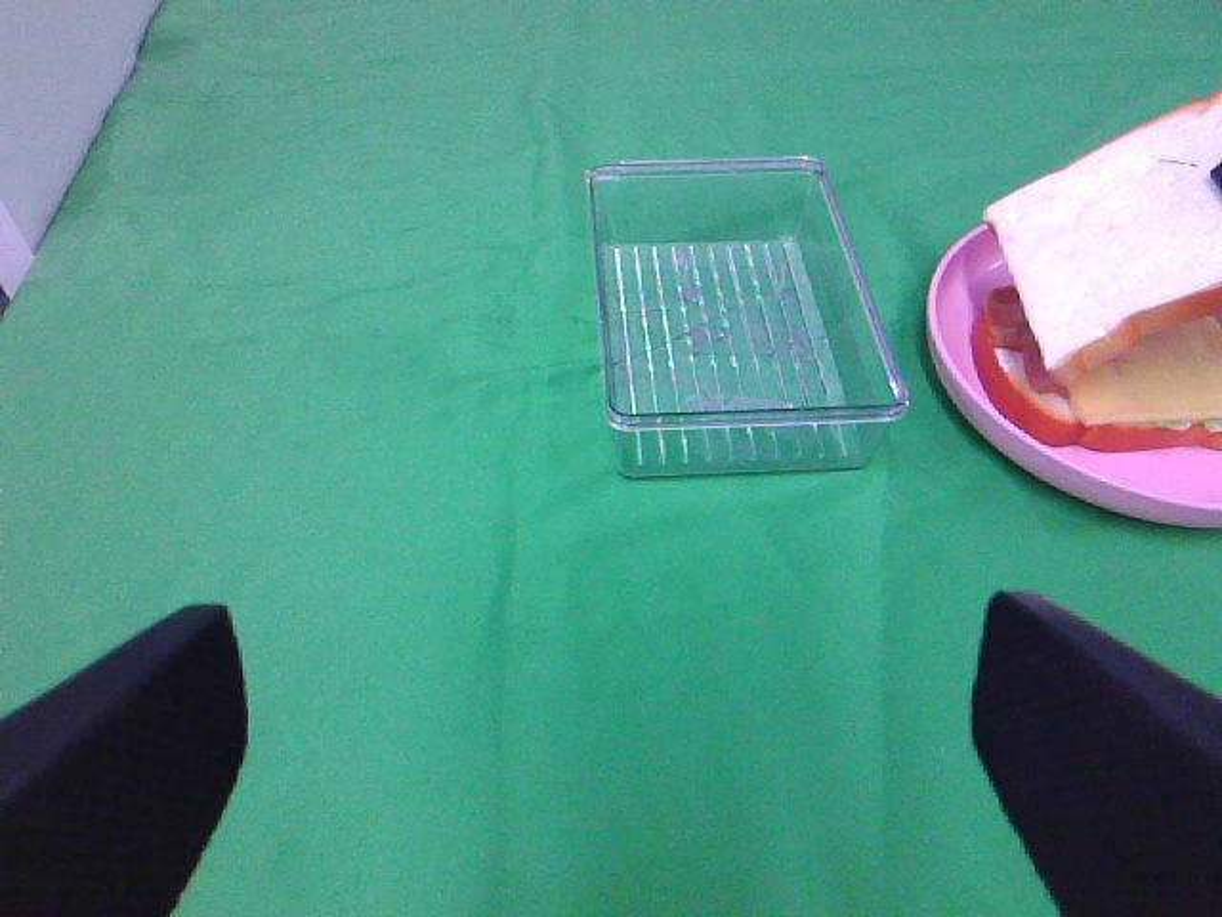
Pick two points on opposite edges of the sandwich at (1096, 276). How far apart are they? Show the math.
True size ≈ 14.3 cm
Endpoints: (1096, 149), (1096, 447)
Size in the image = 447 - 149 = 298 px
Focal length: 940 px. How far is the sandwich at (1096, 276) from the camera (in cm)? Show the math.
Distance from the camera = focal length · true size / size in the image = 940 · 14.3 / 298 = 45.1 cm
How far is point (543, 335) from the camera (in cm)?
50.5
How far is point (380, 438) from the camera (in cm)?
45.6
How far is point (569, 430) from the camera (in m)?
0.462
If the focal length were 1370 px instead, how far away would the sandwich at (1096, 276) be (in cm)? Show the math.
Distance from the camera = focal length · true size / size in the image = 1370 · 14.3 / 298 = 65.7 cm
